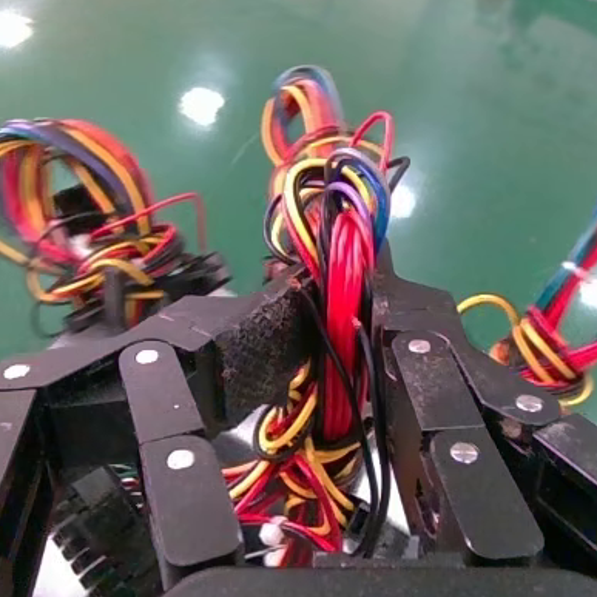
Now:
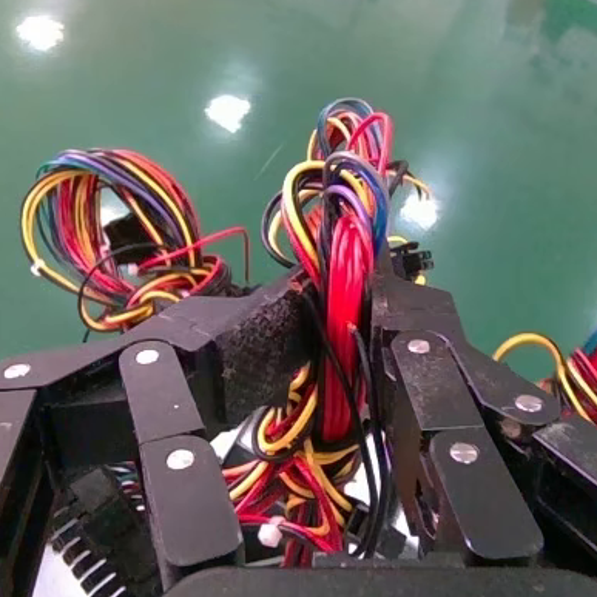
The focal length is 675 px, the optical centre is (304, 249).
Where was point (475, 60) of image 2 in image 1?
[446, 48]
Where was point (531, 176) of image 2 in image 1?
[503, 161]
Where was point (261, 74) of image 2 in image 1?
[232, 66]
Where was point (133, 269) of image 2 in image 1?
[82, 239]
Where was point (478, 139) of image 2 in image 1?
[450, 126]
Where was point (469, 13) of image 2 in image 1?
[439, 1]
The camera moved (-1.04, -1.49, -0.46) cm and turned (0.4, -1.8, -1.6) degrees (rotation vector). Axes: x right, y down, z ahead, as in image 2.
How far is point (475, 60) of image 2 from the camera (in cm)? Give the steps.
Same point in image 1: (446, 48)
Lens distortion: small
Without the rotation = (446, 48) rotated by (-0.4, 1.8, 1.6) degrees = (474, 56)
Shift in y = 56 - 60 = -4 px, too small to triangulate
Depth ≈ 276.6 cm
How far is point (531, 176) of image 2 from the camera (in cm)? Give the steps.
Same point in image 1: (503, 161)
Lens distortion: small
Without the rotation = (503, 161) rotated by (-0.4, 1.8, 1.6) degrees = (528, 171)
Shift in y = 171 - 176 = -5 px, too small to triangulate
Depth ≈ 230.1 cm
